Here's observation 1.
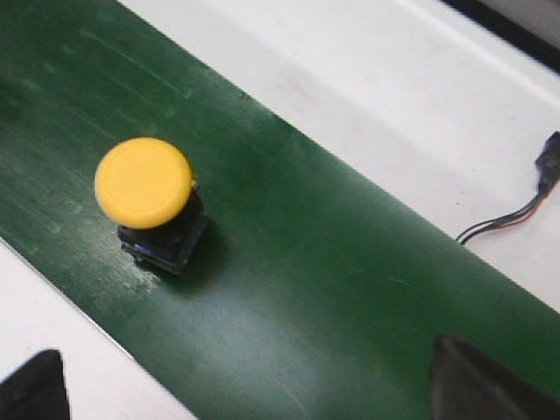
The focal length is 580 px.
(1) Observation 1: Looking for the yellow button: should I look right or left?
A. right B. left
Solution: B
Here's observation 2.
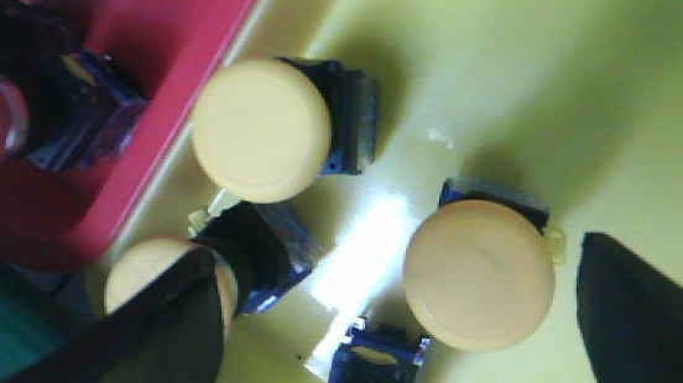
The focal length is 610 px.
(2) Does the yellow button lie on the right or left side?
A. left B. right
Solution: B
